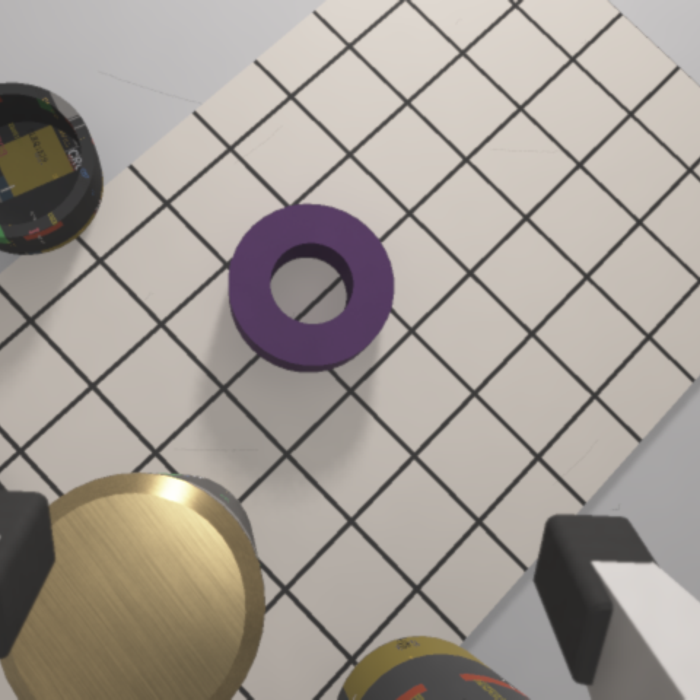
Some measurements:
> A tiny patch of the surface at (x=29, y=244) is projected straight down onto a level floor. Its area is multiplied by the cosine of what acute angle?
88 degrees.
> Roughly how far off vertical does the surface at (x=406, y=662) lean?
0 degrees.
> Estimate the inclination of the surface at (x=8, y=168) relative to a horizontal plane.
0 degrees.
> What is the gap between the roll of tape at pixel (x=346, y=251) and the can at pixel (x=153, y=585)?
0.051 m.
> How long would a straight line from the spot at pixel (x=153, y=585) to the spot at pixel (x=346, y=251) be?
0.167 m.
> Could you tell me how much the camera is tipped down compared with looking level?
77 degrees.
